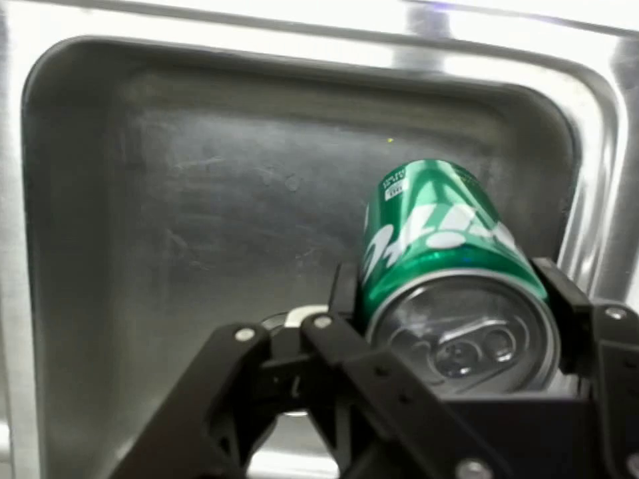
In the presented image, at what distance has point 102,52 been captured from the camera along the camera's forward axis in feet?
1.111

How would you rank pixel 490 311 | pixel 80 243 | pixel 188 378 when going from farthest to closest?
pixel 80 243 → pixel 490 311 → pixel 188 378

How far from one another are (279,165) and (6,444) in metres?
0.416

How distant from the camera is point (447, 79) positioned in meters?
0.308

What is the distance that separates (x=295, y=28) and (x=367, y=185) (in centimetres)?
17.6

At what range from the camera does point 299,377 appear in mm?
118

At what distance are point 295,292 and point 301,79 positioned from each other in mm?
199

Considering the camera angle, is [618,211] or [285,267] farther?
[285,267]

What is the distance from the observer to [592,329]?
11.7 cm

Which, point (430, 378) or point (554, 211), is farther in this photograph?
point (554, 211)

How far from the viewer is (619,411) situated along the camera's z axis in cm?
8.0

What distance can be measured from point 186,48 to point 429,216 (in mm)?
230

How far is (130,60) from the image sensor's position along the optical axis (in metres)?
0.372

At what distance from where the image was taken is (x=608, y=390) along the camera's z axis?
87mm

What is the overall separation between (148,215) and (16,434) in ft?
0.660

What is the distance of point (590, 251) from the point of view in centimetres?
31.3

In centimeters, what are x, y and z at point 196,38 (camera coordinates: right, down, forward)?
(-7.6, -12.5, 31.0)

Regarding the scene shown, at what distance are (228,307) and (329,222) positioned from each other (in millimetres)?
134

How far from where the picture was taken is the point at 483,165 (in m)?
0.423

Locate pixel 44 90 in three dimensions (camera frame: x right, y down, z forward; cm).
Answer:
(-17.5, -9.5, 32.5)

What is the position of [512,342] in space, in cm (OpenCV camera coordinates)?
(5.5, 2.9, 13.5)

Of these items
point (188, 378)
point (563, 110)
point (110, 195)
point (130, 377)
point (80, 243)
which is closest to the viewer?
point (188, 378)
